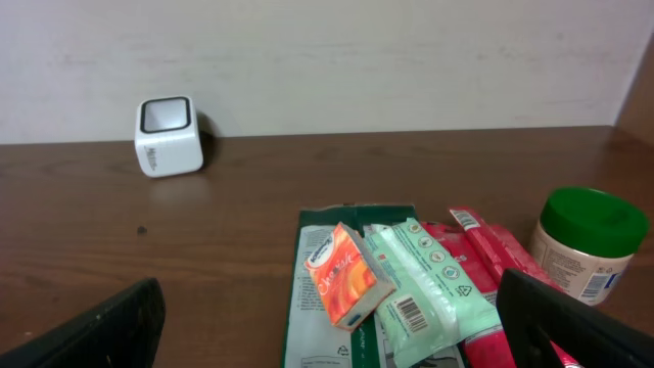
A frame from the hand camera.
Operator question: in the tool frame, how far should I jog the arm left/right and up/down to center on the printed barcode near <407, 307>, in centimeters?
Right by 6.1 cm, down by 11.5 cm
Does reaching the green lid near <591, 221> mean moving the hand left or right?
Right
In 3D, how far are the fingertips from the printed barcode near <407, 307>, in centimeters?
About 17.3 cm
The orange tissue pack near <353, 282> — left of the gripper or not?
Nope
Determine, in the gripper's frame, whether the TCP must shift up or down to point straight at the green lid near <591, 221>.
Down
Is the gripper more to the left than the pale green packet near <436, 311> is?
Yep
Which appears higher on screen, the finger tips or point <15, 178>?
Point <15, 178>
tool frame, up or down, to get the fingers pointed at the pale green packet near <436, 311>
Down
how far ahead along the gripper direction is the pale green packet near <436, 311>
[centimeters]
About 10.8 cm
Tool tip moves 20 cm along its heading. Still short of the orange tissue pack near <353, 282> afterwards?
Nope
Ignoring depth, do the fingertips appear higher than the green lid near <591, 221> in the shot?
Nope
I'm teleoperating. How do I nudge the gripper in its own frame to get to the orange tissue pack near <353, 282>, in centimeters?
Right by 2.1 cm, down by 9.9 cm, forward by 12.2 cm
